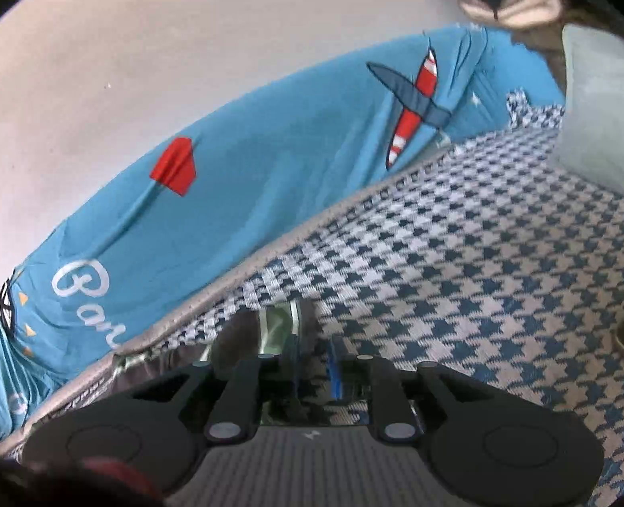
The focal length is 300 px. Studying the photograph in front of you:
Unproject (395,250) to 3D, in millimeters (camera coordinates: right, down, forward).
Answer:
(72, -3, 253)

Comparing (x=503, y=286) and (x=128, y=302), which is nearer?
(x=503, y=286)

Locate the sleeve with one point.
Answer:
(273, 327)

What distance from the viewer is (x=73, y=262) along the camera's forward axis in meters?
0.265

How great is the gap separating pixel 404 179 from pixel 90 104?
426 mm

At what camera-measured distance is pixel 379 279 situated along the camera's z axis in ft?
0.773

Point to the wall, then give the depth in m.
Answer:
[149,75], 0.300 m

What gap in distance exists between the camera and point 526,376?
0.131m

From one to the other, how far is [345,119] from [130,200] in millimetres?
260

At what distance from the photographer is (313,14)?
34.3cm

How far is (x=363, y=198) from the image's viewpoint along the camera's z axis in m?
0.332

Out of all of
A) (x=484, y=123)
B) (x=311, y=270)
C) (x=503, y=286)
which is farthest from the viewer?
(x=484, y=123)

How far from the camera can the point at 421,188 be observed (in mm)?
314

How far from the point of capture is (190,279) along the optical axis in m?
0.307

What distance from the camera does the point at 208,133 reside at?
29.4 cm

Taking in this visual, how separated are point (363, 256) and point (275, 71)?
11.55 inches

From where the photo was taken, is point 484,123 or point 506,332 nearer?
point 506,332

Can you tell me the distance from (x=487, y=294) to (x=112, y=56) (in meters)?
0.493

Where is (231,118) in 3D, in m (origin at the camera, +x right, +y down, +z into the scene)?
(-0.088, -0.149, 0.298)
